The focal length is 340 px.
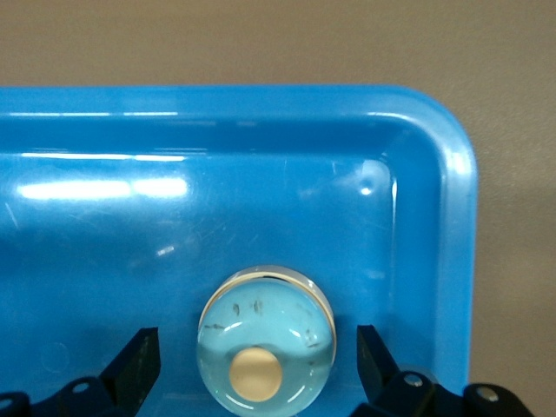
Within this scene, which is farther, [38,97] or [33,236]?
[33,236]

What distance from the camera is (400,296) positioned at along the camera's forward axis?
0.501 ft

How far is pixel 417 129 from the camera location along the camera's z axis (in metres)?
0.128

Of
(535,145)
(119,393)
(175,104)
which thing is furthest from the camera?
(535,145)

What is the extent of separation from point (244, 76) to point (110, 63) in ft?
0.229

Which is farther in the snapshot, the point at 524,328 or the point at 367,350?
the point at 524,328

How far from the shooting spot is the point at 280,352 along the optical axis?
126mm

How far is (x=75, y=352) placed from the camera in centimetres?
17.5

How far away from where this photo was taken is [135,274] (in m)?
0.171

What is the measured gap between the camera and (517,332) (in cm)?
15.8

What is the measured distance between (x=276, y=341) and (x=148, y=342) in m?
0.054

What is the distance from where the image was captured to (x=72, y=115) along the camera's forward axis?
0.139 m

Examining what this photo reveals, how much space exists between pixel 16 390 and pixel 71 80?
6.56 inches

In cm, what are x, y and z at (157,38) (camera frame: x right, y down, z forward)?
(-6.1, -8.6, 16.8)

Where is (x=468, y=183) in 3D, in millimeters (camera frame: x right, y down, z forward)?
(72, -10, 127)

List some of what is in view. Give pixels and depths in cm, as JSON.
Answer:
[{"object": "blue bell", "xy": [265, 340], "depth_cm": 12.6}]

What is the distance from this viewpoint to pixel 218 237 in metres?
0.167

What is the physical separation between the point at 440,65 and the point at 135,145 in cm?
15.0
